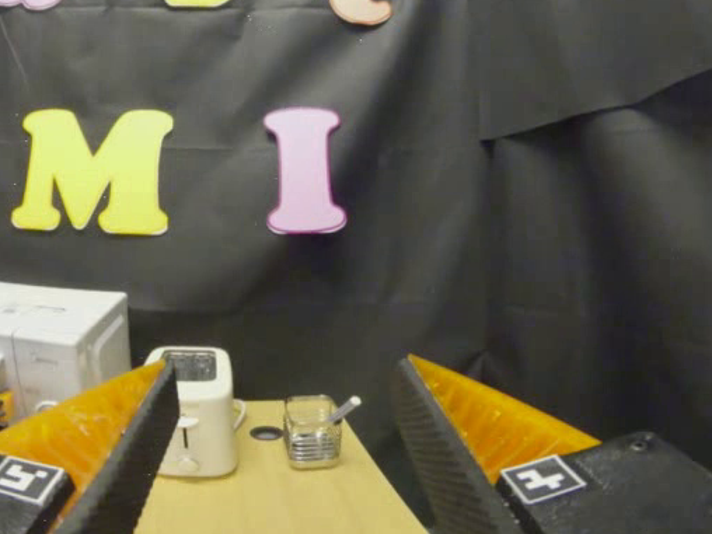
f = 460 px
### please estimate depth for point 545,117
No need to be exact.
Approx. 79cm.

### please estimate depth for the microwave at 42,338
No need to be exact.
Approx. 41cm.

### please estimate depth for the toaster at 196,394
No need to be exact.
Approx. 52cm.

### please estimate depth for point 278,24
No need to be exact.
Approx. 88cm.

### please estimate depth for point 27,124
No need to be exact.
Approx. 74cm.

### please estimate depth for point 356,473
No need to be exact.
Approx. 60cm.

